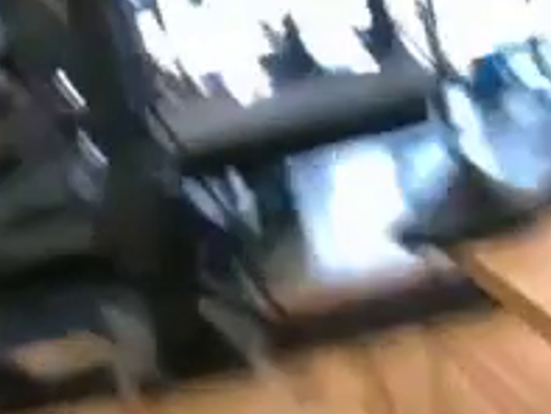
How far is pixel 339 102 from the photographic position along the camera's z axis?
113.4 cm

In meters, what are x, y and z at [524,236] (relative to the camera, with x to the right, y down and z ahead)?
(0.102, 0.014, 0.417)

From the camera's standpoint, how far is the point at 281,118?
1.111m

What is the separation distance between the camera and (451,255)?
423 mm

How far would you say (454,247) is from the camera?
42.1cm

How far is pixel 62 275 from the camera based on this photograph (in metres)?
1.155

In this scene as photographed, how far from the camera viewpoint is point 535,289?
1.149 feet

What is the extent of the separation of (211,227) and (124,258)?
73 mm

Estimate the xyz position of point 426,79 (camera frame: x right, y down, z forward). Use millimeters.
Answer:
(165, -143, 1127)

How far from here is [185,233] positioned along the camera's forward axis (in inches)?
28.18

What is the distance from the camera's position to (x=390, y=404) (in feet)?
2.038

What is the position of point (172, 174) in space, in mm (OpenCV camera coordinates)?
(-82, -25, 711)

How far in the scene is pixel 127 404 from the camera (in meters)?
0.706

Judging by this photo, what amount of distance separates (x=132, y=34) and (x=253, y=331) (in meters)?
0.254
